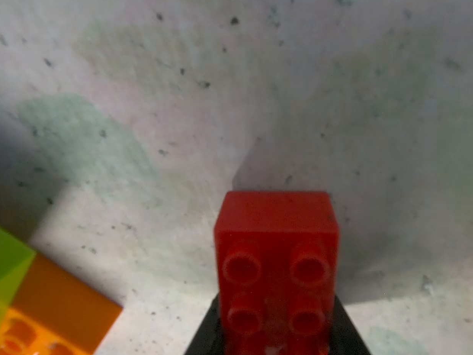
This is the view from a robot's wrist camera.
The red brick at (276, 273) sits 3.5 cm from the gripper's fingertips.
